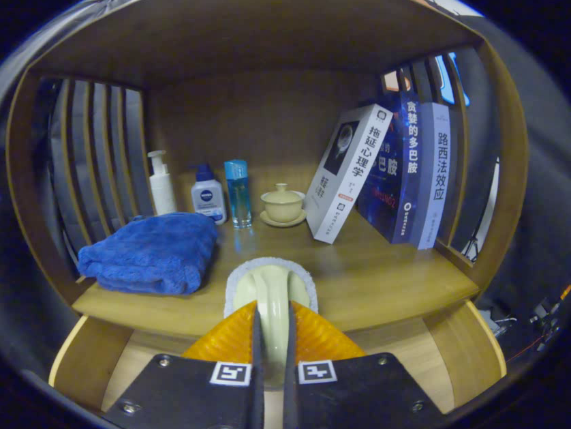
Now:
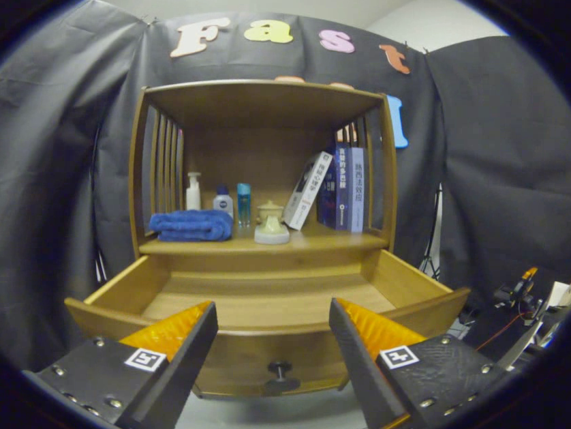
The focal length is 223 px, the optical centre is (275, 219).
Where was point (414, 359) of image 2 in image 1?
on the gripper
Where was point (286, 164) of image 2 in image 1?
[308, 121]
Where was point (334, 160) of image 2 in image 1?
[398, 122]
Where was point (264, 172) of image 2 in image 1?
[272, 137]
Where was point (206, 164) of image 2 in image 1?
[180, 132]
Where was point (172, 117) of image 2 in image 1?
[110, 79]
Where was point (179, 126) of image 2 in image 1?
[129, 87]
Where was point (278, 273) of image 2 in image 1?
hidden
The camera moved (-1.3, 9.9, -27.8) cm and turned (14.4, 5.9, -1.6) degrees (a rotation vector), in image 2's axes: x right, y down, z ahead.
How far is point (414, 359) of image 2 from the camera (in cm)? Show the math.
In image 1: it moves with the camera, so can't triangulate
Depth by eye ≈ 5.8 cm
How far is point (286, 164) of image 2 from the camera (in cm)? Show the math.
In image 1: (308, 121)
Lens distortion: too large to triangulate
Depth by eye ≈ 75.5 cm
